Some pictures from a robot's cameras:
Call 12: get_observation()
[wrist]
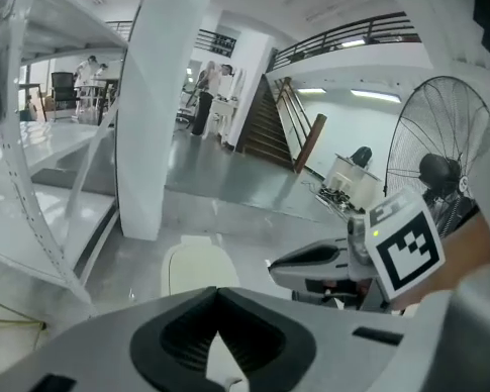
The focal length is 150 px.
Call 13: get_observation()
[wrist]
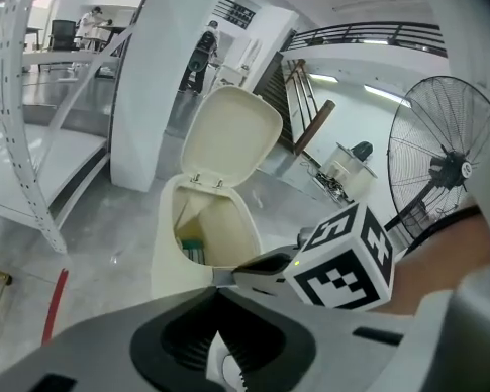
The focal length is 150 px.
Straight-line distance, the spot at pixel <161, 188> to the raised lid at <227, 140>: 698 millimeters.
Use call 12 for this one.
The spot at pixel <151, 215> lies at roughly 741 millimeters from the camera.
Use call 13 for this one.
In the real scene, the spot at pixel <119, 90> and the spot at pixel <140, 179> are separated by 446 millimeters, point to point.
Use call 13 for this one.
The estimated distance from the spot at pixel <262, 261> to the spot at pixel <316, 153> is 4861 millimeters.
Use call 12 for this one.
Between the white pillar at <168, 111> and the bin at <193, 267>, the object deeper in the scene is the white pillar.
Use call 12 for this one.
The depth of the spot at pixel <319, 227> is 1372 millimeters.
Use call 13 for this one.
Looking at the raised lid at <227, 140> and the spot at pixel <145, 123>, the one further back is the spot at pixel <145, 123>.
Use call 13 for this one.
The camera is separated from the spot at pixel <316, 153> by 4383 millimeters.
